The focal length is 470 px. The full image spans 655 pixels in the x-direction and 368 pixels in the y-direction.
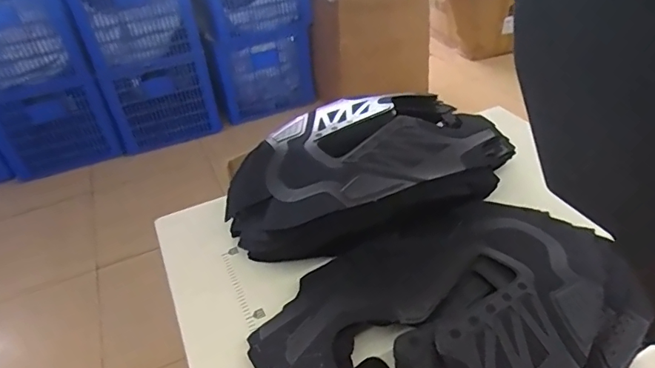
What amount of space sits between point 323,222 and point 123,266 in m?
1.333

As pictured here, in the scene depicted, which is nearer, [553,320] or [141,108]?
[553,320]

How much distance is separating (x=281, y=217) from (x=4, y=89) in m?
1.778

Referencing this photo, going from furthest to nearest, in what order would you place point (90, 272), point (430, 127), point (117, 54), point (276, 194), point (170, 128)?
point (170, 128) > point (117, 54) > point (90, 272) > point (430, 127) > point (276, 194)

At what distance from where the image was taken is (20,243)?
1.732 meters

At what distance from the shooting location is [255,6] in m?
2.172

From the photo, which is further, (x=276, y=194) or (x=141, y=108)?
(x=141, y=108)

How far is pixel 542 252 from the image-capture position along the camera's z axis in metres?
0.454

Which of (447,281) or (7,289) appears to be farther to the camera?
(7,289)

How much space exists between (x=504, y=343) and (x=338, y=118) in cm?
33.3

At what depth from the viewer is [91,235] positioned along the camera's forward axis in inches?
67.20

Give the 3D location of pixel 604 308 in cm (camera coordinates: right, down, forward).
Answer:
(23.3, 10.5, 39.9)

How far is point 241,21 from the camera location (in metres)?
2.171

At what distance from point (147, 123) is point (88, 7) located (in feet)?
1.813

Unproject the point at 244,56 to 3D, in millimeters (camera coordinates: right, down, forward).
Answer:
(-404, -623, 2321)

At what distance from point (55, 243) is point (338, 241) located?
5.217 ft

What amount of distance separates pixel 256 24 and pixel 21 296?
1.471 m

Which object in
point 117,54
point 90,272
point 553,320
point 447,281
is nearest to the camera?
point 553,320

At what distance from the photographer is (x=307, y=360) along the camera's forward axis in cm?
39.8

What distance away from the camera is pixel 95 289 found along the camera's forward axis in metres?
1.588

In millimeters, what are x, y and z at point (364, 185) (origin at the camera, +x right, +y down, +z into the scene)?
(38, 2, 487)

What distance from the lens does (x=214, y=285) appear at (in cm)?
50.4

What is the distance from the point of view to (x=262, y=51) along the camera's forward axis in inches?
89.62
